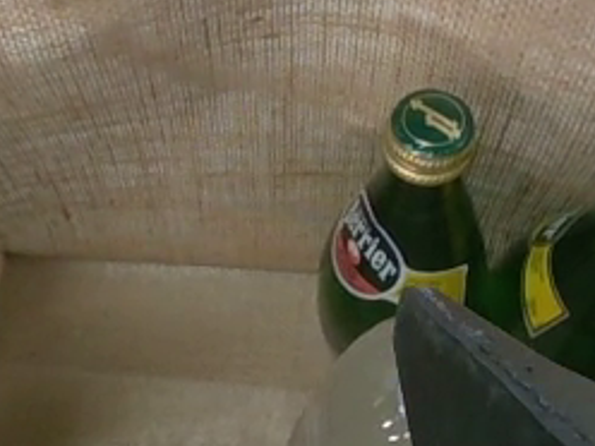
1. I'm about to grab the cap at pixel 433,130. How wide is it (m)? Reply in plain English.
The width of the cap at pixel 433,130 is 0.026 metres.
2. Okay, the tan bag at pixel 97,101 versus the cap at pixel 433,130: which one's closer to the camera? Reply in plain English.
Checking the tan bag at pixel 97,101 against the cap at pixel 433,130, the one with less depth is the cap.
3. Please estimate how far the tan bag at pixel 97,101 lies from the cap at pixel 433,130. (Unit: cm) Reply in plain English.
The estimated distance from the cap at pixel 433,130 to the tan bag at pixel 97,101 is 12.8 centimetres.
